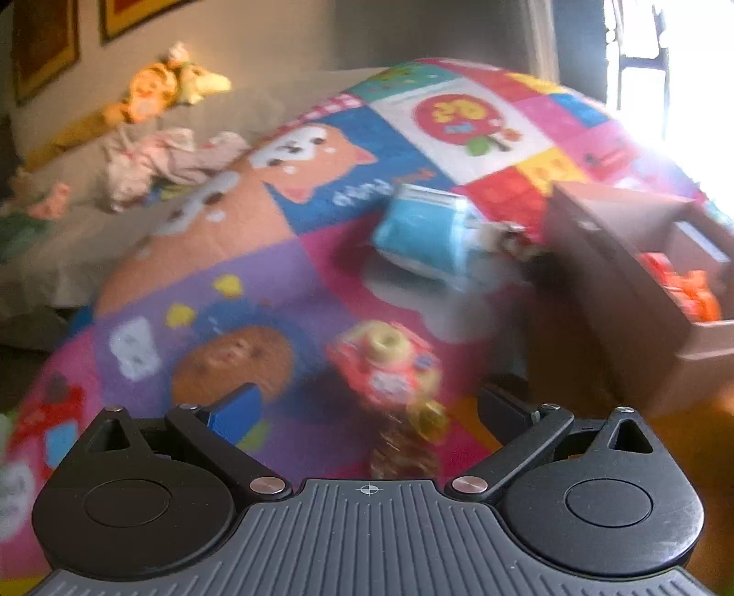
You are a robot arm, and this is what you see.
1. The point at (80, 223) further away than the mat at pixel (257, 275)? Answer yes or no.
Yes
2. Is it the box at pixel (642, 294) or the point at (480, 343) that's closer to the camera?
box at pixel (642, 294)
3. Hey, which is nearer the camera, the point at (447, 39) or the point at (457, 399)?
point at (457, 399)
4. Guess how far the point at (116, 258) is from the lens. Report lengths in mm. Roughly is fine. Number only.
627
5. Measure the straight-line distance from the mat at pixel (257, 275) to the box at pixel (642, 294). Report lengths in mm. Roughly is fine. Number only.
258
